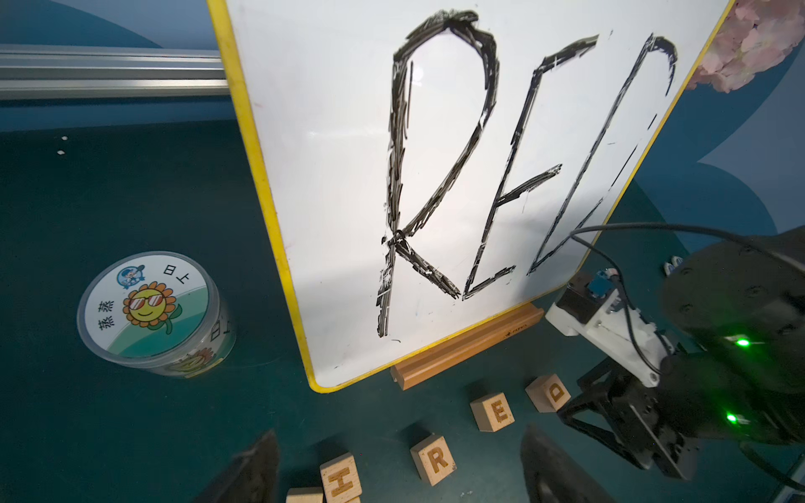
Input: How far ahead of your fingertips is the wooden stand at pixel [434, 360], counting only the way the gripper faces? Measure in mm.
Output: 147 mm.
Input: Before grasping the whiteboard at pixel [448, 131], what lateral and vertical alignment move is needed? Measure in mm.
Output: 28 mm to the right, 83 mm up.
Input: The wooden stand at pixel [434, 360] is on the left or the right of the end effector?
Output: Right.
Input: How far do I need to slide sideways to line up with the round labelled jar? Measure in mm.
Output: 174 mm to the left.
